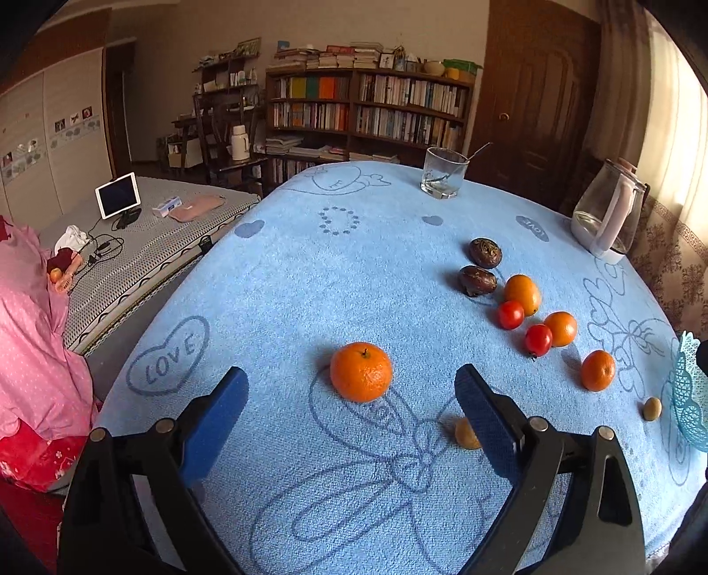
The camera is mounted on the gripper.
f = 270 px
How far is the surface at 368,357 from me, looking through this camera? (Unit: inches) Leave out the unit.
6.2
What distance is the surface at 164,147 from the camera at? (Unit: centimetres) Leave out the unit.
256.2
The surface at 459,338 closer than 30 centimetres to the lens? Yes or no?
yes
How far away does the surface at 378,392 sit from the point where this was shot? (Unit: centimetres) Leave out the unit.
15.6
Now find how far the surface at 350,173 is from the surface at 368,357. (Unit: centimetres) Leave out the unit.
38.0
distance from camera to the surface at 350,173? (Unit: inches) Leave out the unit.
17.6
